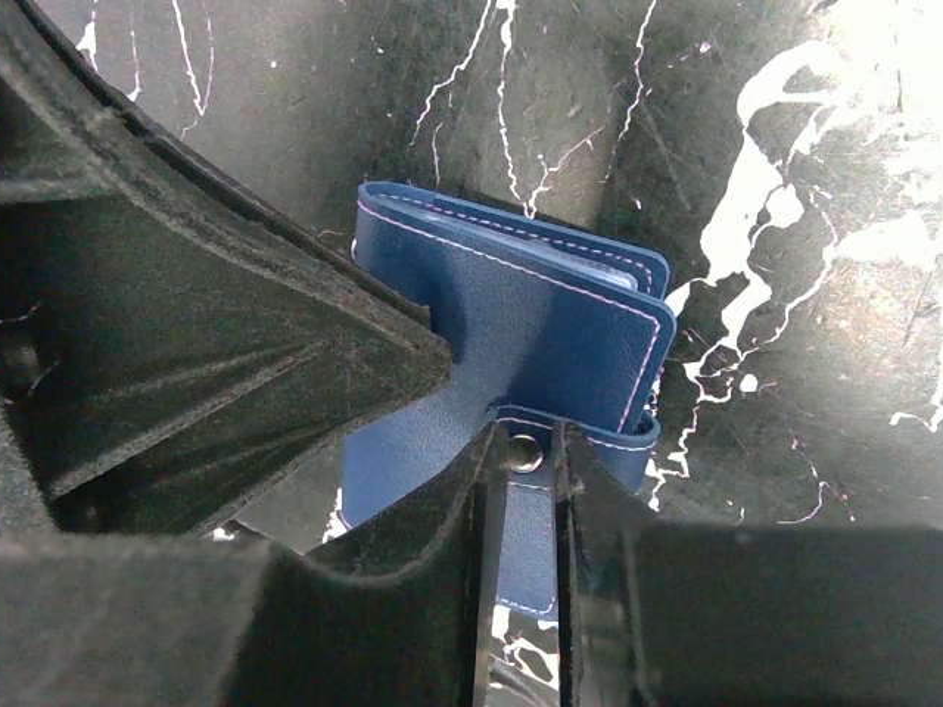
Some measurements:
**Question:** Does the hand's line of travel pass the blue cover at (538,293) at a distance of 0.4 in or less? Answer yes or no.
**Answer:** No

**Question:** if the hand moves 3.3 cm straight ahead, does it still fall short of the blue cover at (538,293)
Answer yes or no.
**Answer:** No

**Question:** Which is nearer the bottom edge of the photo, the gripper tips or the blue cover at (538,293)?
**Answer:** The gripper tips

